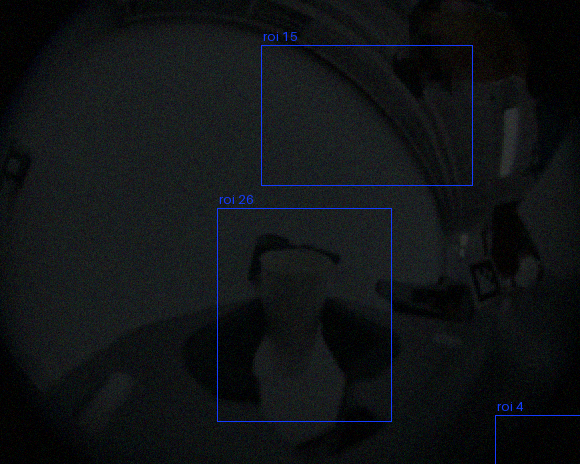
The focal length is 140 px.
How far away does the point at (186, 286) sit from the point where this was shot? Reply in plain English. I'd say 0.222 meters.
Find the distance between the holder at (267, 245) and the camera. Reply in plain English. Somewhere near 0.220 meters.
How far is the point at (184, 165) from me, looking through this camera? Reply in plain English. Around 0.238 meters.
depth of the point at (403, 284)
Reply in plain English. The camera is 0.149 meters from the point at (403, 284).
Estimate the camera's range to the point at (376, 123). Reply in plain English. That's 0.793 meters.
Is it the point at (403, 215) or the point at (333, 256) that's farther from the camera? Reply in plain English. My answer is the point at (403, 215).
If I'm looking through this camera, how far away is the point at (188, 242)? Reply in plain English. Estimated at 0.235 meters.
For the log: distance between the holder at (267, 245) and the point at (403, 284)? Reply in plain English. Close to 0.210 meters.
